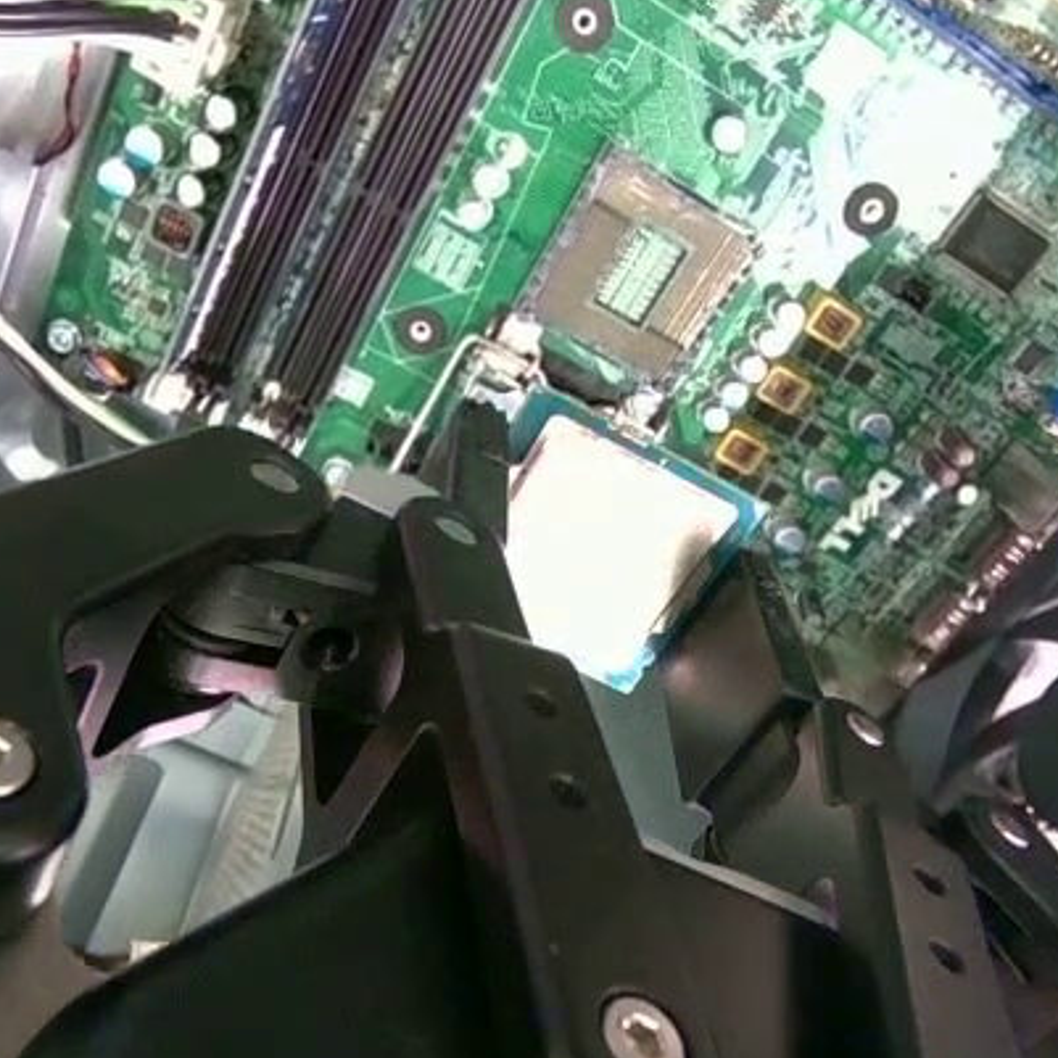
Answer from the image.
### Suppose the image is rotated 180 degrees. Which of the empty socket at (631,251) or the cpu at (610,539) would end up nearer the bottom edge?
the empty socket

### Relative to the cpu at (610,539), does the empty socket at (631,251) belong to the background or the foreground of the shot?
the background

